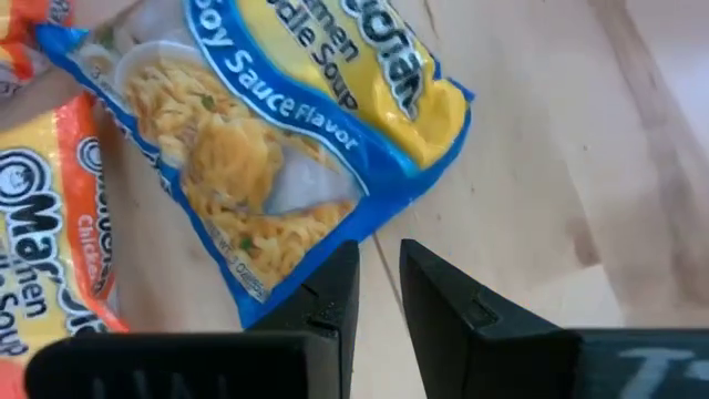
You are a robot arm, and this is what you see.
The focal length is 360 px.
Out of the spot at pixel (244,170) and the spot at pixel (482,96), which one is the farther away? the spot at pixel (482,96)
Work out how far the spot at pixel (482,96) is from the spot at pixel (65,236). (in centimetres) Round it. 17 cm
How far back from the lens is the spot at pixel (90,175) (centimetres)? Round it. 14 cm
In the actual world, the spot at pixel (90,175) is how far from the spot at pixel (367,211) (centimetres)? Round it. 11 cm
Report the depth value at the spot at pixel (65,236). (in centimetres) Round it. 13 cm
what is distance of the spot at pixel (677,132) to the camera
(in centimetres) Round it. 15 cm
